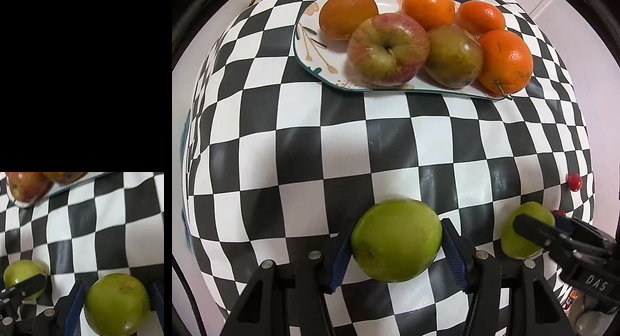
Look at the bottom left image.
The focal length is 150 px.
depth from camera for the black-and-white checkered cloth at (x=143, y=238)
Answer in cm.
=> It's about 12.4cm away.
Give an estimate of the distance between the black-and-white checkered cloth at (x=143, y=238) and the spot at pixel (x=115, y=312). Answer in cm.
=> They're about 7.0cm apart.
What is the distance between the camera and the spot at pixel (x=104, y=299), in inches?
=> About 3.8in from the camera.
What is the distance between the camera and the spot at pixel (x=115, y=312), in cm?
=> I'd say 9.1cm.
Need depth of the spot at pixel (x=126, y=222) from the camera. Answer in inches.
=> It's roughly 5.4in from the lens.
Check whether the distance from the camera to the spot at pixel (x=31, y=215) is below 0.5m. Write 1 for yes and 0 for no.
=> 1
